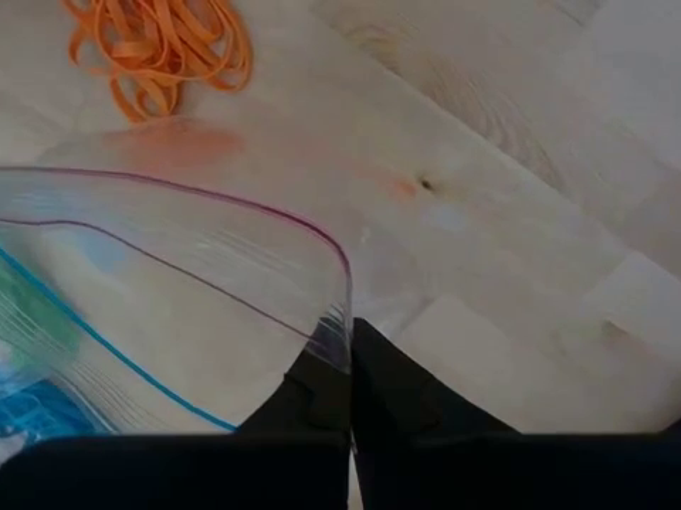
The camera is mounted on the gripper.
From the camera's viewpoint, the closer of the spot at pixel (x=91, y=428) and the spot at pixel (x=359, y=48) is the spot at pixel (x=359, y=48).
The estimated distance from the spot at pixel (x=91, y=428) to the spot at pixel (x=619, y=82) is 0.427 metres.
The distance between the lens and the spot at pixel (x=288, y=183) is 0.270 metres.
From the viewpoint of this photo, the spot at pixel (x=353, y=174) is 0.266 metres away.
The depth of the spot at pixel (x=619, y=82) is 0.239 metres.
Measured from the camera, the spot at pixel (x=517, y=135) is 0.252 metres away.
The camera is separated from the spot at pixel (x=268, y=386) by 0.335 metres.
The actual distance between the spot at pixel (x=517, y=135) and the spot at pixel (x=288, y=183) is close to 0.128 metres.
